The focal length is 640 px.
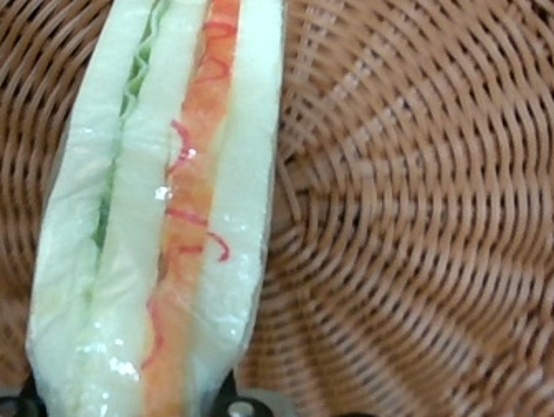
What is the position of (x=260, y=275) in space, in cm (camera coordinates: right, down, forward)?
(-0.4, 1.4, 13.6)

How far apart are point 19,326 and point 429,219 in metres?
0.154

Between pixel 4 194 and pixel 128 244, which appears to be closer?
pixel 128 244

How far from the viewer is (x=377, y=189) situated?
8.77 inches

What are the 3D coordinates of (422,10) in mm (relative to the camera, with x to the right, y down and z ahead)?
(46, -63, 207)

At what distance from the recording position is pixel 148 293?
127mm

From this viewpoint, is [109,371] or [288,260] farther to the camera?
[288,260]

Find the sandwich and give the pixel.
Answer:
(161,247)

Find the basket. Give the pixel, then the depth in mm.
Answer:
(450, 81), 213 mm

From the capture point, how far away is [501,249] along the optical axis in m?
0.230

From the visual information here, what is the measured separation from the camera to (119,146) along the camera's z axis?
13.8cm

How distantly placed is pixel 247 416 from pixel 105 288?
36 millimetres

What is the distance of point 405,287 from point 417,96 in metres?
0.066

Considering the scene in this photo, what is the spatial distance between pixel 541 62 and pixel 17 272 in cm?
19.3

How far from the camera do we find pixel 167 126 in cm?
14.1

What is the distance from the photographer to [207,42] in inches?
5.97

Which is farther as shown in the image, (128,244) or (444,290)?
(444,290)

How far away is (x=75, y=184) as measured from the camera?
0.135 m

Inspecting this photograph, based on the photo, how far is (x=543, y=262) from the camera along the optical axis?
233 mm
